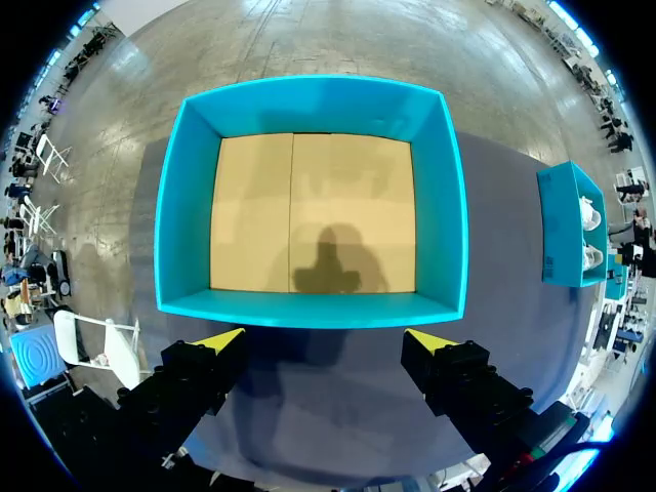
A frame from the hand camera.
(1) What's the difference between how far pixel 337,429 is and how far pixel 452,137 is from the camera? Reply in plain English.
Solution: by 13.8 centimetres
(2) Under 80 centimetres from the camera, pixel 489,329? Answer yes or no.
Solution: Yes.
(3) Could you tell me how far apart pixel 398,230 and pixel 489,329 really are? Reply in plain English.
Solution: Roughly 31.0 centimetres in a straight line.
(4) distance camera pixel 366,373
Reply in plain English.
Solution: That's 34.6 centimetres.
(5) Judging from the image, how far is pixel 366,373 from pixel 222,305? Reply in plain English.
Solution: Somewhere around 27.5 centimetres.
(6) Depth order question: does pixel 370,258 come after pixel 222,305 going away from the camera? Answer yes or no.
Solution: Yes.
